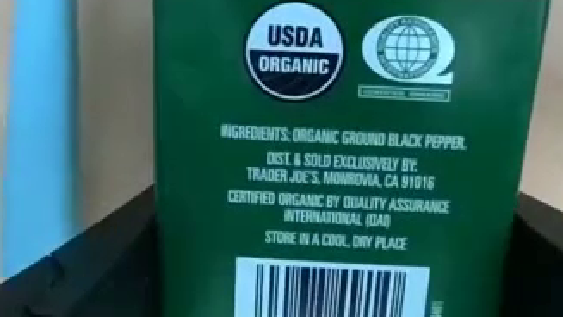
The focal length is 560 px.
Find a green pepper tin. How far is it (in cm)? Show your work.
Location: (350, 7)
Edge pixels: (156, 147), (521, 165)
Size in the image = √((521 − 156)² + (165 − 147)²) = 365 px
Real size ≈ 5.1 cm
Depth = focal length × real size ÷ size in the image = 560 × 5.1 ÷ 365 = 7.8 cm
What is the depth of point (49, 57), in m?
0.094
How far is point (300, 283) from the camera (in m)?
0.082
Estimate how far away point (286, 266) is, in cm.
8.1
